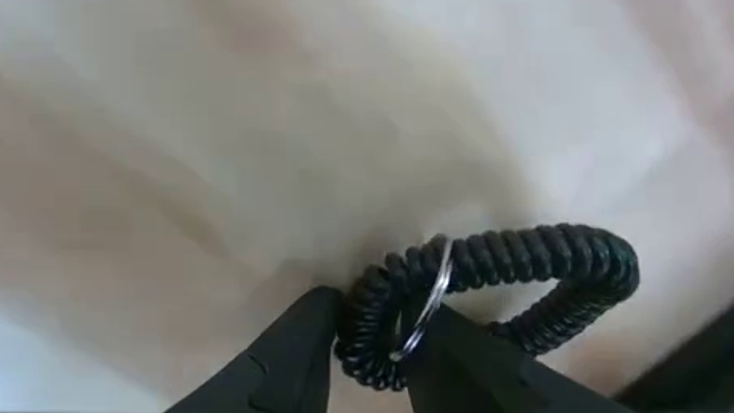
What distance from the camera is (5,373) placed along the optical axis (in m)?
0.096

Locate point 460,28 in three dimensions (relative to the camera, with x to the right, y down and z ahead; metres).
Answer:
(0.015, -0.030, 0.090)

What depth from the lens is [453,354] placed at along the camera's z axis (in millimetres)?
76

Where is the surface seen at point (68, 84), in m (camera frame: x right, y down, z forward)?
(-0.047, -0.019, 0.078)

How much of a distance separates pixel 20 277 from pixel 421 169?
3.02 inches

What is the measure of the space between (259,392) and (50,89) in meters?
0.057

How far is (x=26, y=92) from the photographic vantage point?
0.252 feet

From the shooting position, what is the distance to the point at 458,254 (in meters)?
0.099

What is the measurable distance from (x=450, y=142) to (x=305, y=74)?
3.0 centimetres

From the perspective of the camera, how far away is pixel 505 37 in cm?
9.3

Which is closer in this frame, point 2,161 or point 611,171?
point 2,161

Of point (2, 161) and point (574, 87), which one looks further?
point (574, 87)

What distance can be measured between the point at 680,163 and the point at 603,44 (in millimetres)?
33

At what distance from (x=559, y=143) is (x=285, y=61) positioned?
0.181ft

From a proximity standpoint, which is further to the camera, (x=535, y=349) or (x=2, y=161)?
(x=535, y=349)

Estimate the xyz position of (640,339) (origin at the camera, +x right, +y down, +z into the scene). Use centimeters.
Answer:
(6.6, 3.3, 13.4)

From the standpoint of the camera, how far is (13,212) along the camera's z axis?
0.274 ft

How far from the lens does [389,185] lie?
99 mm

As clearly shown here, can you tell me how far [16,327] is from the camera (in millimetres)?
92

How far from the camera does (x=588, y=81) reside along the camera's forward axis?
0.329ft

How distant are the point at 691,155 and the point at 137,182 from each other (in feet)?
0.358
